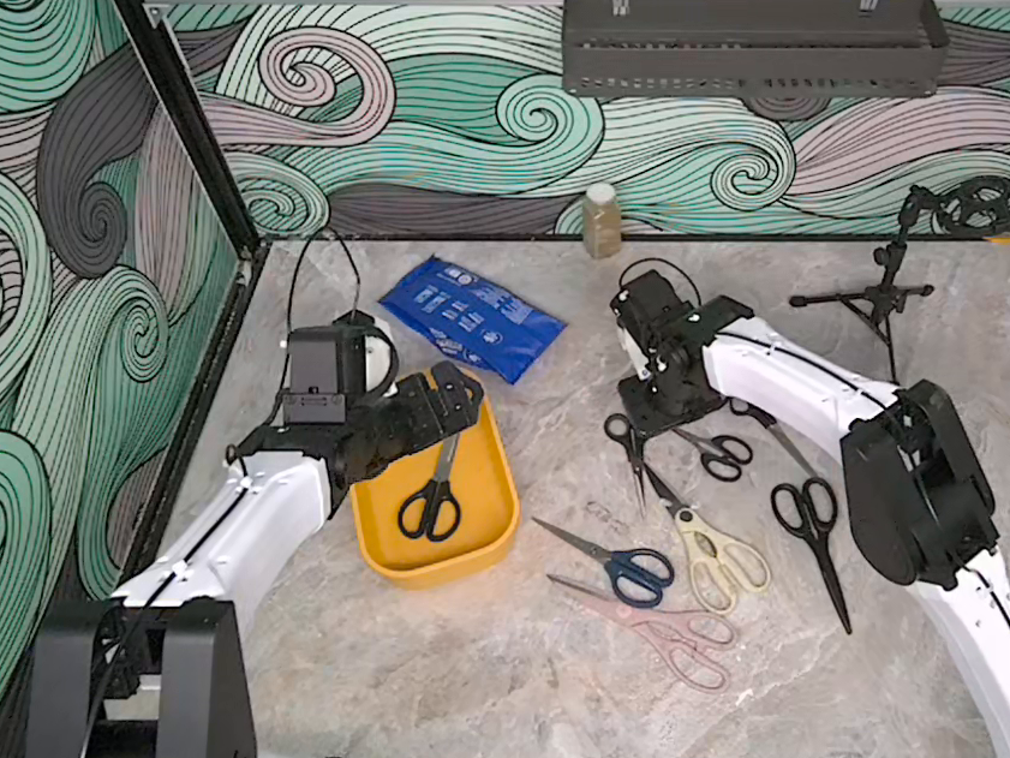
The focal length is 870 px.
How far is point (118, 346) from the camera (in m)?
0.97
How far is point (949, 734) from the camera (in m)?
0.82
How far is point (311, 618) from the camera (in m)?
0.89
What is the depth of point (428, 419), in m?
0.80
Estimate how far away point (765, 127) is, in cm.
115.4
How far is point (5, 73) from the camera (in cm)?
79.9
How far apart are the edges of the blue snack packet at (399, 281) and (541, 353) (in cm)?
22.2
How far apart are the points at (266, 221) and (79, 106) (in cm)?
36.9
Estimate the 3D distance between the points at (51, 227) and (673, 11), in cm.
67.7
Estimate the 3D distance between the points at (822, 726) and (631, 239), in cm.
66.8
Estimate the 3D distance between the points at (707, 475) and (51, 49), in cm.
81.2
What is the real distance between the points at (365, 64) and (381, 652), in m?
0.68
